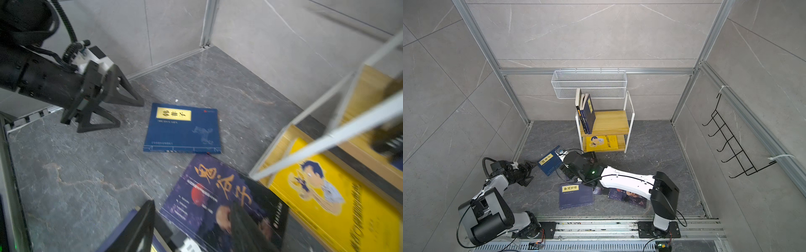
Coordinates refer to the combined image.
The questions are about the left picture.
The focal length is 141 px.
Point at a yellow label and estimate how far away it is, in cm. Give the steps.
Pixel: (174, 114)
Edges: (156, 112), (191, 116)
Apparent size = sqrt((191 - 156)^2 + (116 - 112)^2) = 35 px
Actual size: about 9.3 cm
Depth = focal length * actual size / apparent size = 141 * 9.3 / 35 = 37.5 cm
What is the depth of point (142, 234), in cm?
7.4
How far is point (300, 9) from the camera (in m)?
0.387
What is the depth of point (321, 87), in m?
0.426
